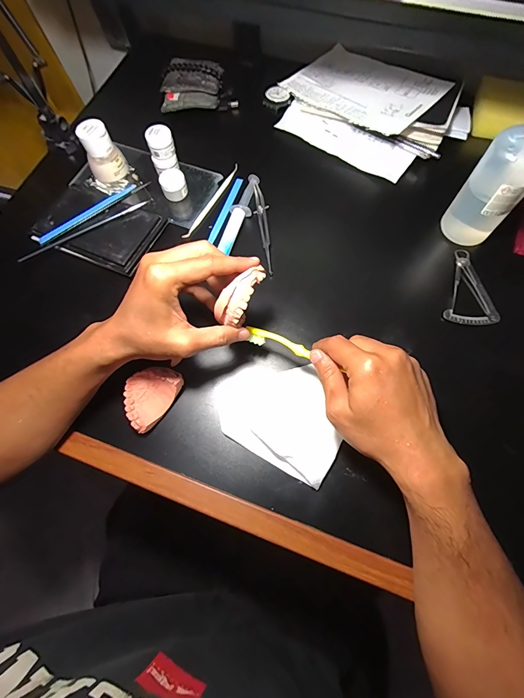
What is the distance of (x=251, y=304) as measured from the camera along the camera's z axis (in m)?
0.377

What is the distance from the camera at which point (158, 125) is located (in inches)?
16.12

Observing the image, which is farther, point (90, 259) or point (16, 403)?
point (90, 259)

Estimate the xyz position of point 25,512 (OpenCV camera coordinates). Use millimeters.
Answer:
(-701, 487, 955)

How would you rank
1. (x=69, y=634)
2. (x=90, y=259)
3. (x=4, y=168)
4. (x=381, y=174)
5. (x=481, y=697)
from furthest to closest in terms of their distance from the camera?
(x=4, y=168), (x=381, y=174), (x=90, y=259), (x=69, y=634), (x=481, y=697)

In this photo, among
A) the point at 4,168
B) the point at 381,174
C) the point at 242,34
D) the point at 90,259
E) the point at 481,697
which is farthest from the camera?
the point at 4,168

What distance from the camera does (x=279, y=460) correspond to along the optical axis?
0.325m

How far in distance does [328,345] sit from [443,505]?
15.0 cm

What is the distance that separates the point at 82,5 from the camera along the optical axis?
0.545 metres

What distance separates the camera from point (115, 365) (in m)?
0.304

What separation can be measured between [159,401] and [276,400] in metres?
0.126

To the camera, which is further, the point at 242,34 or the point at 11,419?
the point at 242,34

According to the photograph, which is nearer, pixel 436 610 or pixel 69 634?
pixel 436 610

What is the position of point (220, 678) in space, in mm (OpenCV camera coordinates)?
(-37, 296, 289)

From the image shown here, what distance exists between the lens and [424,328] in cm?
37.7

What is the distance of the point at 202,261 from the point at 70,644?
33.7 cm

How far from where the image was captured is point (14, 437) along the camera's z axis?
0.288 m

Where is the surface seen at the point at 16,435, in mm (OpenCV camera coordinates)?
(-221, 78, 289)

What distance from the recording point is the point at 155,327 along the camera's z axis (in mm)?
282

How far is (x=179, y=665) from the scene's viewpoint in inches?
11.17

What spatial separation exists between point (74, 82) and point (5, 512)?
112.0 centimetres

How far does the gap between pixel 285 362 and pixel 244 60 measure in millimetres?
559

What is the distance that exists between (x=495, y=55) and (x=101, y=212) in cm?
61.7
